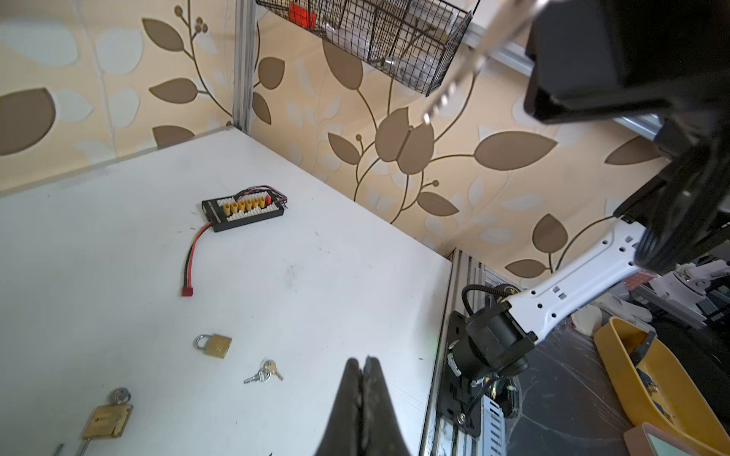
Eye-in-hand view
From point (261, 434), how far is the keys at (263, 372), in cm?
About 6.4 centimetres, straight-line.
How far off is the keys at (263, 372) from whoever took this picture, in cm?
It's about 34.6 centimetres away.
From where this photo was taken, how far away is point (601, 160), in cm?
50.1 centimetres.
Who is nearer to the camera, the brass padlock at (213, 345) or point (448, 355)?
Closer: the brass padlock at (213, 345)
